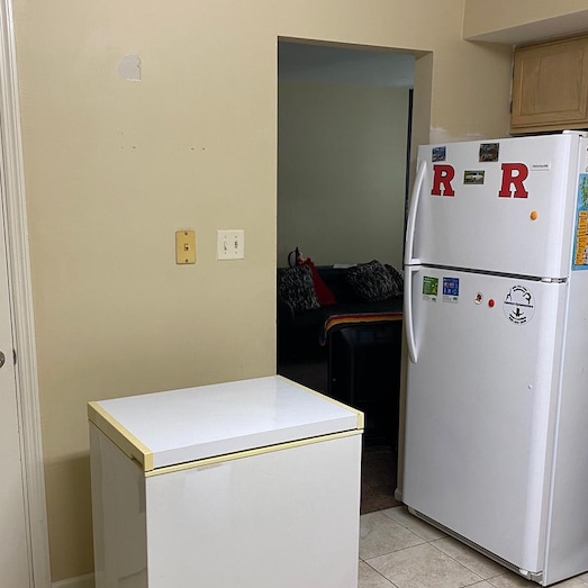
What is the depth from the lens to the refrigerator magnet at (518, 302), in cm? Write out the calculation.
Edge pixels: (519, 284), (519, 325)
Real size parallel to the image plane ≈ 14.8 cm
Apparent size = 325 − 284 = 41 px
Focal length ≈ 720 px
Depth = focal length × real size / apparent size = 720 × 14.8 / 41 = 259.9 cm
